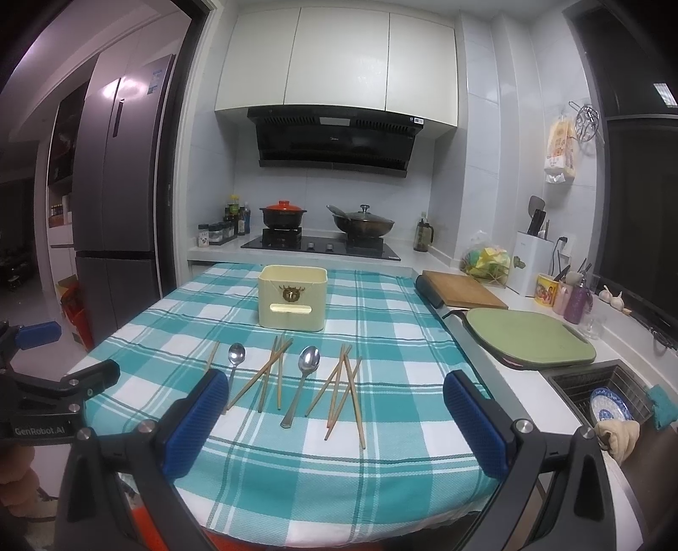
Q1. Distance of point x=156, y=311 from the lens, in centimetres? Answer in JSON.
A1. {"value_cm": 61.3}

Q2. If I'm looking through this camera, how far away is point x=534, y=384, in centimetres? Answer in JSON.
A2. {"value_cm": 34.5}

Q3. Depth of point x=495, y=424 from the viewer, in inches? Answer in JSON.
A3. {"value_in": 2.7}

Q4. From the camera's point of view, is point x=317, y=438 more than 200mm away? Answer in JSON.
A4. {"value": true}

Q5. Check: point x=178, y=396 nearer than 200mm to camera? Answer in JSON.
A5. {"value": false}

